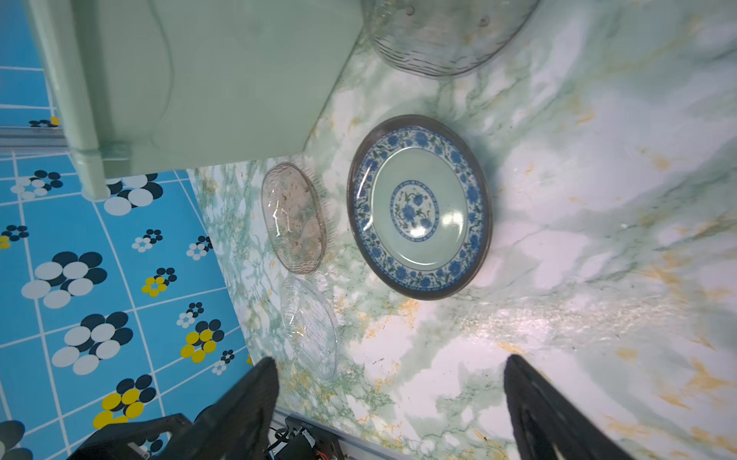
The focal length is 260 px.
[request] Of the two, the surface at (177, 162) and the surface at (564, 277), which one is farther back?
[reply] Of the surface at (177, 162) and the surface at (564, 277), the one sitting further away is the surface at (177, 162).
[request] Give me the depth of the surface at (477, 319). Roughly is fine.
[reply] Seen from the camera, the surface at (477, 319) lies at a depth of 22 cm.
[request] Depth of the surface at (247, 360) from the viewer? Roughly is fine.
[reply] The picture puts the surface at (247, 360) at a depth of 73 cm.
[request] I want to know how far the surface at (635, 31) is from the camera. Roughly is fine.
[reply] In camera coordinates, the surface at (635, 31) has a depth of 13 cm.
